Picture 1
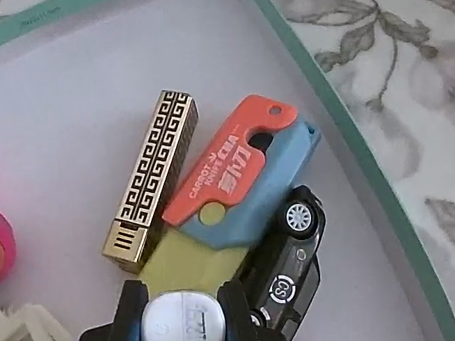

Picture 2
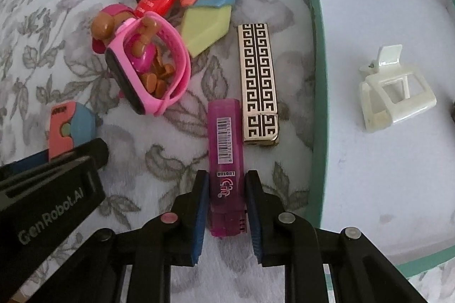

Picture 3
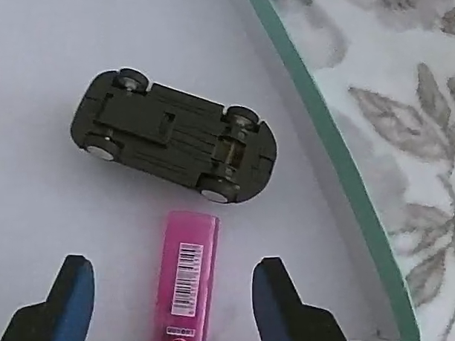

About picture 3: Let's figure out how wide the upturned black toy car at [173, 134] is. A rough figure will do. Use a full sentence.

The upturned black toy car at [173, 134] is roughly 3 cm across.

